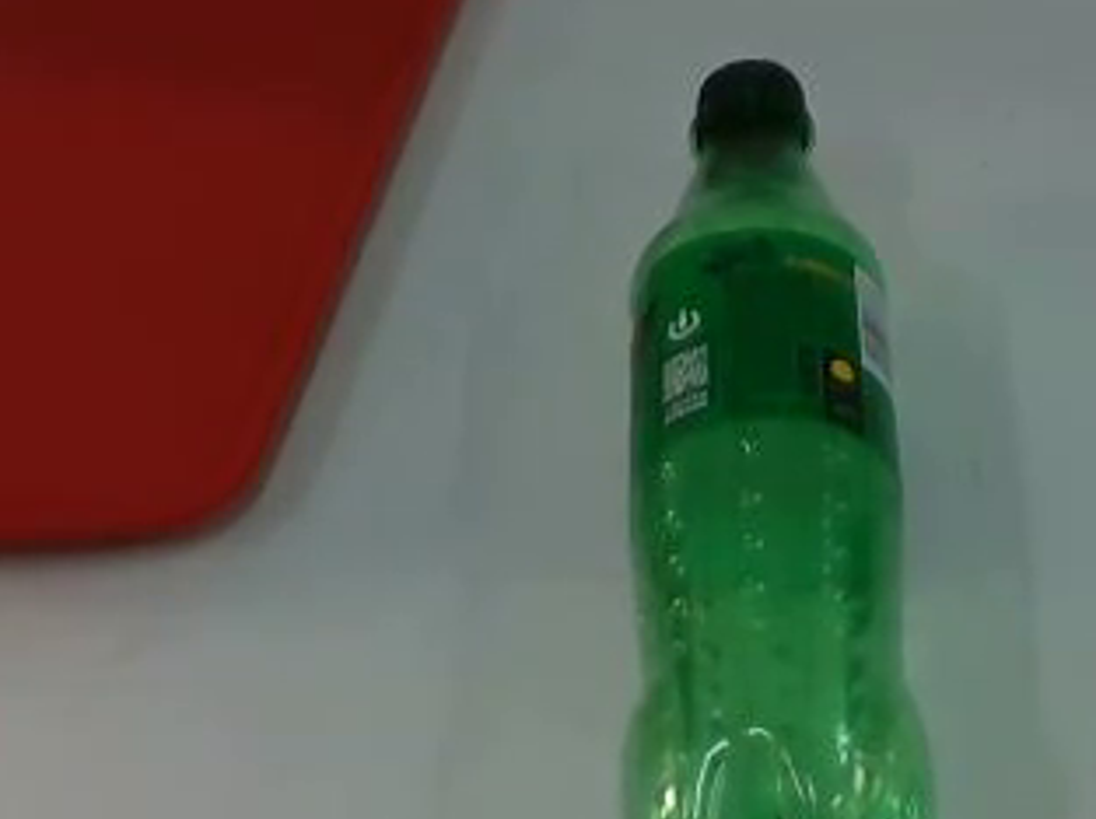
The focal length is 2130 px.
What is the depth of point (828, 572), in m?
0.43
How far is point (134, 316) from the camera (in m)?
0.56
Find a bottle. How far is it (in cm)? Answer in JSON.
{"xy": [779, 771], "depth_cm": 41.7}
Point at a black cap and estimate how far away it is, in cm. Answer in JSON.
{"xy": [747, 99], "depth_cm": 54.7}
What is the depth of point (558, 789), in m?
0.46
